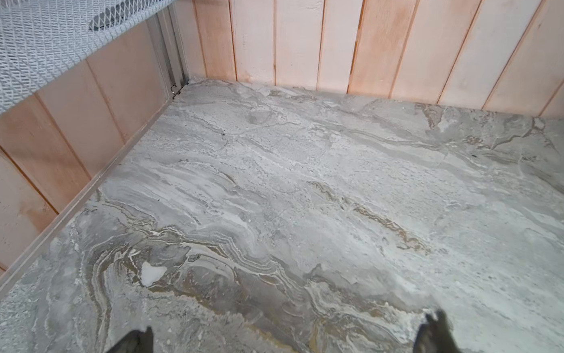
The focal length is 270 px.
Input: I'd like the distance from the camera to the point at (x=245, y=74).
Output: ~461 millimeters
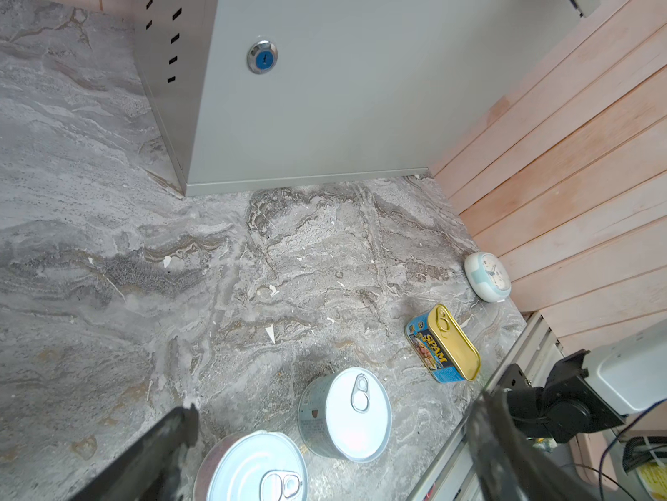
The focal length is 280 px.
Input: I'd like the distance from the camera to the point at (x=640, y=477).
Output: ~558 millimeters
